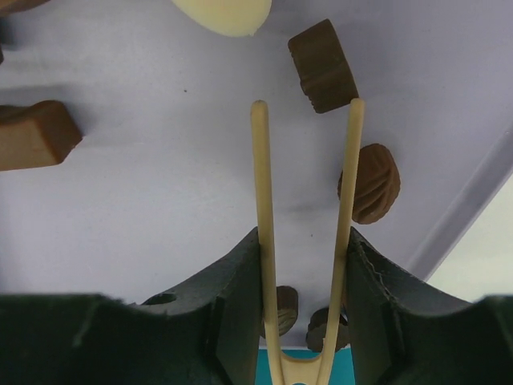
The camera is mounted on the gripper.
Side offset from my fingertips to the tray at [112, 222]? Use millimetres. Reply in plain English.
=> Something like 84 mm to the left.
